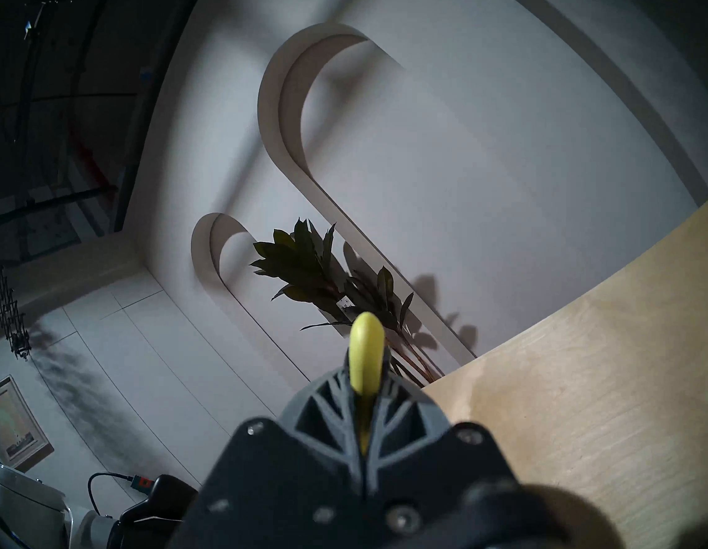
From the camera, how far is pixel (484, 261)? In meters, please. Use a full sentence.
Measured from the camera, pixel (484, 261) is 1.521 metres away.
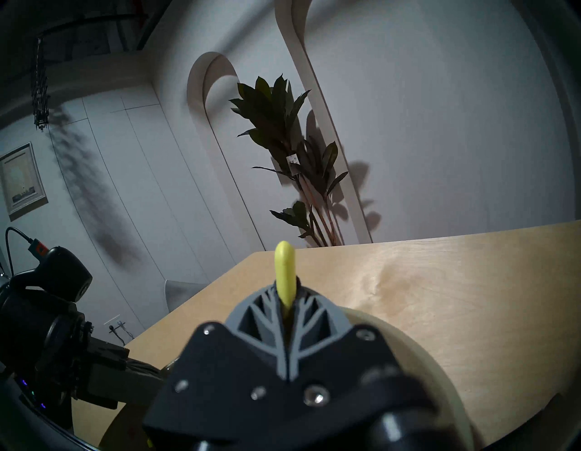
From the camera, how far is pixel (241, 226)? In meters, please. Use a full sentence.
Measured from the camera, pixel (241, 226) is 2.408 metres away.
